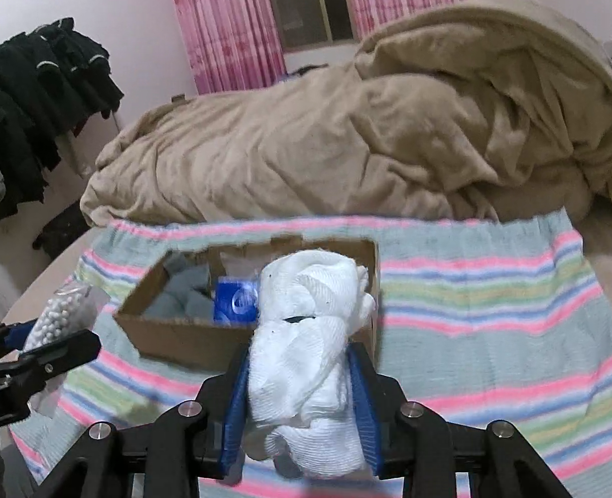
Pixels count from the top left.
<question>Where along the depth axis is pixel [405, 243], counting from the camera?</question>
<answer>About 37.6 cm.</answer>
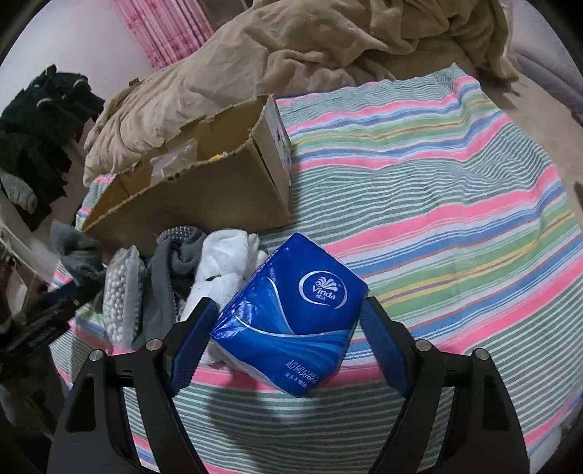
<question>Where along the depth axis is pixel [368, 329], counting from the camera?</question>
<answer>About 9.9 cm.</answer>
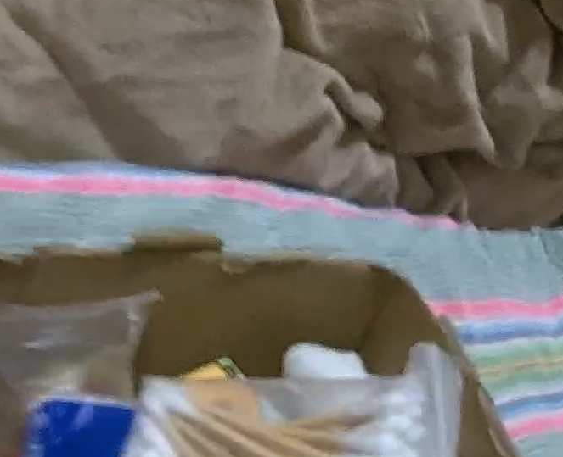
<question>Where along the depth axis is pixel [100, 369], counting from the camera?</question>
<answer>About 15.5 cm.</answer>
